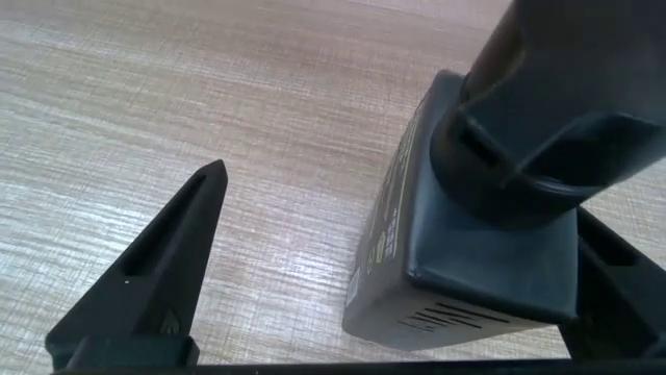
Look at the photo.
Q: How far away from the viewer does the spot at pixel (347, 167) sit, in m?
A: 0.187 metres.
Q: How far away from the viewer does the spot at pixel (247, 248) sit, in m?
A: 0.162 metres.
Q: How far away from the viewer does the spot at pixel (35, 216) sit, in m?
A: 0.161 metres.
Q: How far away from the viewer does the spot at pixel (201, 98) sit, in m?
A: 0.201 metres.
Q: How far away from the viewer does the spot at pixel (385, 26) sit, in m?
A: 0.244 metres.
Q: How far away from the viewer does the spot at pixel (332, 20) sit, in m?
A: 0.242 metres.
